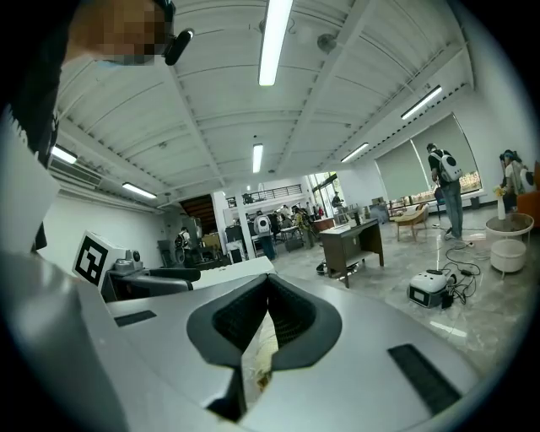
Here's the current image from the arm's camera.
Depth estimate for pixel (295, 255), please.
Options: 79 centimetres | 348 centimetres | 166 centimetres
348 centimetres
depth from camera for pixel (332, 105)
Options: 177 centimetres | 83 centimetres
177 centimetres
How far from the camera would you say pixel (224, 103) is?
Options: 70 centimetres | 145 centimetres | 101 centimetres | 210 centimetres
145 centimetres
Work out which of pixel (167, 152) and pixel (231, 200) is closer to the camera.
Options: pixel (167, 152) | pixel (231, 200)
pixel (167, 152)
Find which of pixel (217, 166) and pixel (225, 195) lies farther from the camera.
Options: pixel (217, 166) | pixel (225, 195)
pixel (225, 195)
